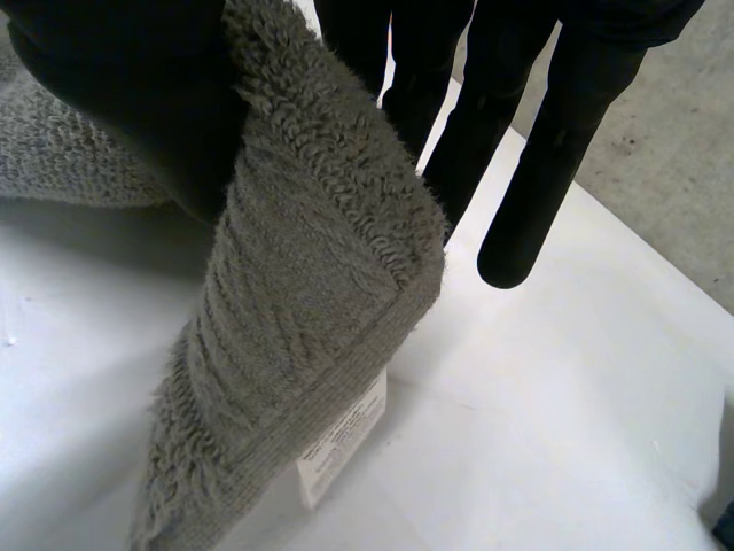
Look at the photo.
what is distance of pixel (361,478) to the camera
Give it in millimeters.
approx. 180 mm

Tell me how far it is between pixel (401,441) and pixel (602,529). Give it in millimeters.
approx. 114 mm

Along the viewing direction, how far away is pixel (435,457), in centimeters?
approx. 19.7 cm

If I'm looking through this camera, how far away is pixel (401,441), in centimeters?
approx. 19.5 cm

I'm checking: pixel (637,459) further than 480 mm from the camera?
nope

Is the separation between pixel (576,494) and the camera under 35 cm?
yep

